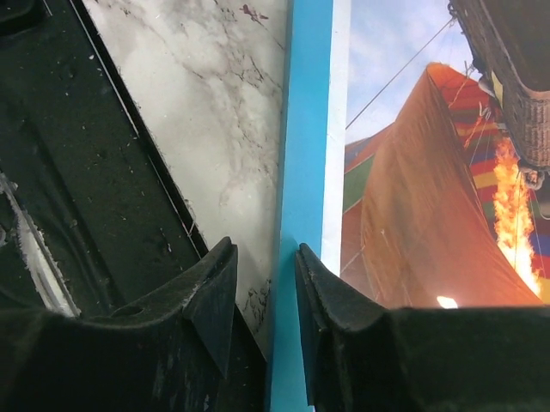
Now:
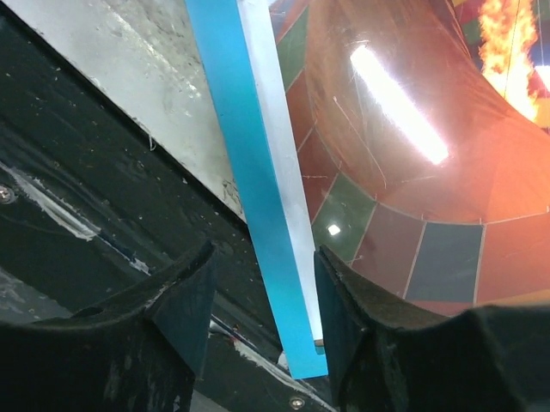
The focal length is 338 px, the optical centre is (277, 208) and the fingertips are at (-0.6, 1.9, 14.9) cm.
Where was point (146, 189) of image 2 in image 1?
[161, 276]
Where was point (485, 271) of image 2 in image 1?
out of view
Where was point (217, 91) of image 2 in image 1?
[291, 190]
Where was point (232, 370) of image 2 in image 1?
out of view
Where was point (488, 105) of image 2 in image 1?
[503, 272]
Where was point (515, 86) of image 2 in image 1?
[521, 262]
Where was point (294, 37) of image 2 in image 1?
[359, 173]
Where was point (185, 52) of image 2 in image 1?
[258, 160]
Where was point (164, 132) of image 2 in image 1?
[209, 222]
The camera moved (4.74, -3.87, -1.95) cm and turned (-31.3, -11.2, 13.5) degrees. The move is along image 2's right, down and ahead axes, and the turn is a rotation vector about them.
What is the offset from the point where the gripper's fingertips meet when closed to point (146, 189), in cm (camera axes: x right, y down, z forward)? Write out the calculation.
Match in image 1: (161, 276)
Lens distortion: small
With the camera's turn undone = (161, 276) rotated by (31.3, 11.2, -13.5) degrees = (227, 106)
Disparity in y = 106 - 189 = -83 px
Pixels from centre = 106 - 208 = -102 px
Depth = (focal length * move down - pixels from centre * move ahead) / disparity = (338 * (-3.87) - (-102) * (-1.95)) / (-83) = (-1308.06 - 198.9) / (-83) = -1506.96 / (-83) = 18.2 cm
Right of the camera = (x - centre x) * depth / focal length = (146 - 277) * 18.2 / 338 = -7.1 cm
Down from the camera = (y - centre y) * depth / focal length = (189 - 208) * 18.2 / 338 = -1.0 cm
From the fingertips = (right, down, depth) - fingertips = (-7.1, -1.0, 18.2) - (-0.6, 1.9, 14.9) = (-6.5, -2.9, 3.3) cm
Between the fingers? no
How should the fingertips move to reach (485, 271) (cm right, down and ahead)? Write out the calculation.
Match in image 1: out of view, so can't triangulate
Depth by eye ≈ 19.7 cm
Right of the camera ≈ 12.3 cm
Down from the camera ≈ 3.7 cm
From the fingertips = (right, down, depth) - fingertips = (12.3, 3.7, 19.7) - (-0.6, 1.9, 14.9) = (12.9, 1.8, 4.8) cm
Between the fingers? no
